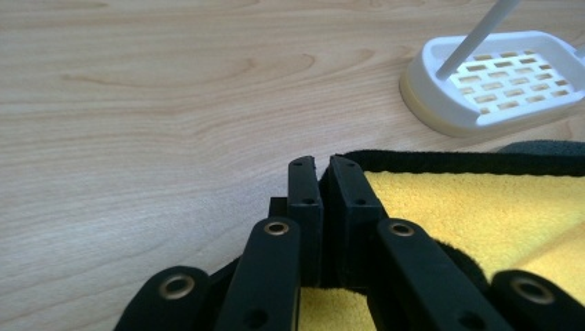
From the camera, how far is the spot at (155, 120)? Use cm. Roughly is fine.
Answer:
The camera is 15 cm from the spot at (155, 120).
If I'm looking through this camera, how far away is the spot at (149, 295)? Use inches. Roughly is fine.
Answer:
Close to 2 in.
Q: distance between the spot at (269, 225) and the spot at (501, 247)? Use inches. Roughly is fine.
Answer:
roughly 5 in
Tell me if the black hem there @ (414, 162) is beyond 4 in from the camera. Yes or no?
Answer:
yes
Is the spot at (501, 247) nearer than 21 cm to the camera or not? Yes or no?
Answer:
yes
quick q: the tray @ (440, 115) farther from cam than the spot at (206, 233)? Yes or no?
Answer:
yes
